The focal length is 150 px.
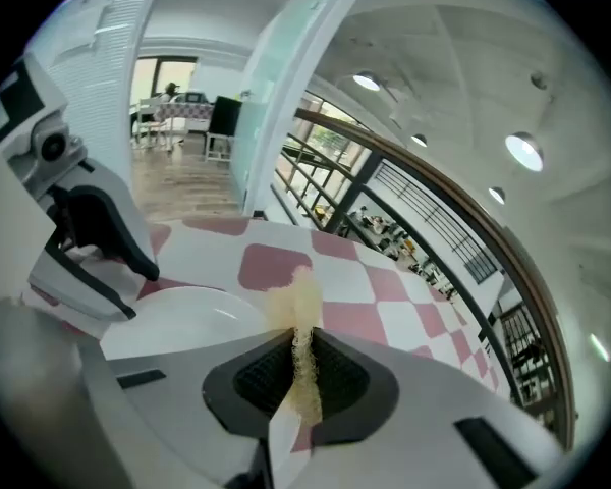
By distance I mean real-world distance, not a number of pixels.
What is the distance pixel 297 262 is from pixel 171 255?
14.1cm

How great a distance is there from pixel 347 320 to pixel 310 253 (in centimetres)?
9.7

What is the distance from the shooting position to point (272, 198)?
1.301 meters

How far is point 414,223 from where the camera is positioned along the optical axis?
473.2 cm

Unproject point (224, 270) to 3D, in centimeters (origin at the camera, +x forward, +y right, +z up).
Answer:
(14.1, -8.1, -2.6)

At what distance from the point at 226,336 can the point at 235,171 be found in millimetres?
1700

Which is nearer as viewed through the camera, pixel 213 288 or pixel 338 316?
pixel 213 288

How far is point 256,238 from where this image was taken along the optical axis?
18.7 centimetres

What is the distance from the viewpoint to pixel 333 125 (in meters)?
0.734

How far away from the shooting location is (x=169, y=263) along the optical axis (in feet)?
0.396

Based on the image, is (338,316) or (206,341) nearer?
(206,341)

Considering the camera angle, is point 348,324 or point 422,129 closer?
point 348,324

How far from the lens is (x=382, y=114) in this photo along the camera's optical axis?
3079 mm

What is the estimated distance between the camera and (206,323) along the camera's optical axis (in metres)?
0.099

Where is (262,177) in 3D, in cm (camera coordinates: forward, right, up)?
(108.3, -32.6, 50.5)

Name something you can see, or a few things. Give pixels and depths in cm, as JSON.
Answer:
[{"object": "white plate", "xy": [179, 316], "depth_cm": 9.3}]

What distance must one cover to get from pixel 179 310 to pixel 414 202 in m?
6.334

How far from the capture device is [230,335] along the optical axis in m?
0.101
